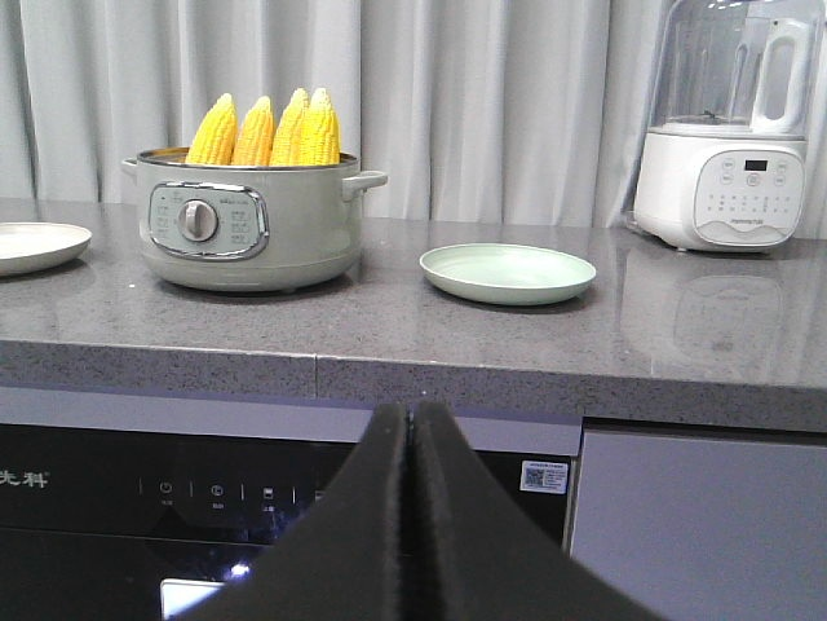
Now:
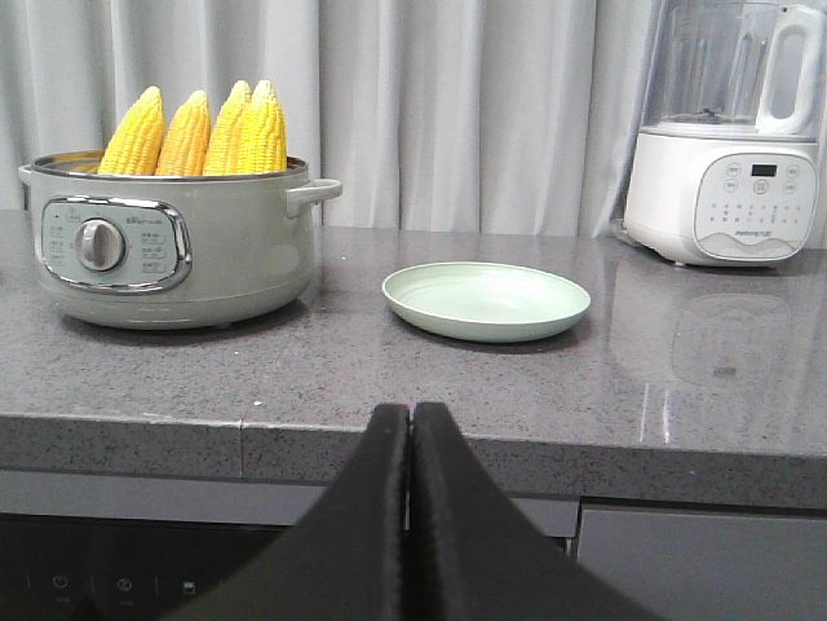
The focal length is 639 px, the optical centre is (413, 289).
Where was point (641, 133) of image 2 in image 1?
[649, 133]
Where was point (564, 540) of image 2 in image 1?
[569, 458]
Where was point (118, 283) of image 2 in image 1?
[211, 252]
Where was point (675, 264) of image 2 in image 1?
[677, 250]
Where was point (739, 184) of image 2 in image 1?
[734, 177]
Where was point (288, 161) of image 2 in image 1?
[341, 156]
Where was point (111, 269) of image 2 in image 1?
[207, 240]
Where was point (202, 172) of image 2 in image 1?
[269, 165]
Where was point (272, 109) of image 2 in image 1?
[327, 112]
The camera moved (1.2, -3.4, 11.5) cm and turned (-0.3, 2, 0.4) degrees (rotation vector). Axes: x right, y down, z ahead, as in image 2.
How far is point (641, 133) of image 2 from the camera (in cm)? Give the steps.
Match in image 1: (649, 133)
Lens distortion: small
Corrected for the turn = (649, 133) rotated by (0.3, -2, -0.4) degrees = (623, 130)
Disparity in x = 623 - 641 = -18 px
Pixels from centre = 623 - 413 = 210 px
Depth = (focal length · move right - pixels from centre · move ahead) / disparity = (639 · 1.2 - 210 · 11.5) / (-18) = (766.8 - 2415) / (-18) = -1648.2 / (-18) = 91.6 cm
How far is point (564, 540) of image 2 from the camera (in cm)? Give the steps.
Match in image 1: (569, 458)
Lens distortion: small
Corrected for the turn = (569, 458) rotated by (0.3, -2, -0.4) degrees = (547, 452)
Disparity in y = 452 - 540 = -88 px
Pixels from centre = 452 - 289 = 163 px
Depth = (focal length · move down - pixels from centre · move ahead) / disparity = (639 · (-3.4) - 163 · 11.5) / (-88) = (-2172.6 - 1874.5) / (-88) = -4047.1 / (-88) = 46.0 cm
